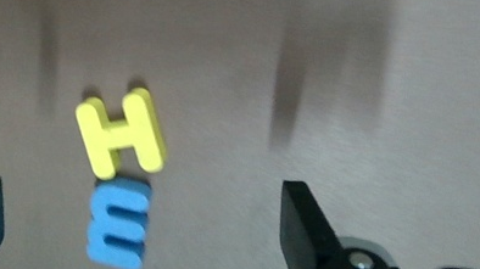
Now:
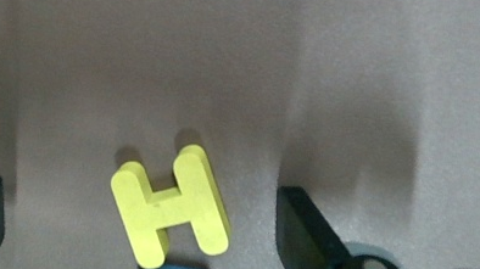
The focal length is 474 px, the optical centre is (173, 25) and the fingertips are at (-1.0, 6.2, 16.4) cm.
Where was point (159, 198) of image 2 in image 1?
[111, 126]
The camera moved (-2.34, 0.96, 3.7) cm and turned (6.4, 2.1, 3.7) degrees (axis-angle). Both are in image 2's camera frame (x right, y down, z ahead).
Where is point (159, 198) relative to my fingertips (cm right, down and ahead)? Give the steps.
Match in image 1: (111, 126)
Lens distortion: small
With the camera's turn undone = (111, 126) rotated by (-6.4, -2.1, -3.7) degrees = (100, 188)
Shift in x = 100 - 159 = -59 px
Pixels from centre = 100 - 173 = -73 px
Depth = (focal length * move right - pixels from centre * move ahead) / shift = (474 * (-2.34) - (-73) * 3.7) / (-59) = (-1109.16 - (-270.1)) / (-59) = -839.06 / (-59) = 14.2 cm
Right of the camera = (x - centre x) * depth / focal length = (159 - 173) * 14.2 / 474 = -0.4 cm
Down from the camera = (y - centre y) * depth / focal length = (198 - 25) * 14.2 / 474 = 5.2 cm
Offset = (right, down, depth) - fingertips = (-0.4, 5.2, 14.2) - (-1.0, 6.2, 16.4) = (0.6, -1.0, -2.2) cm
Between the fingers? maybe
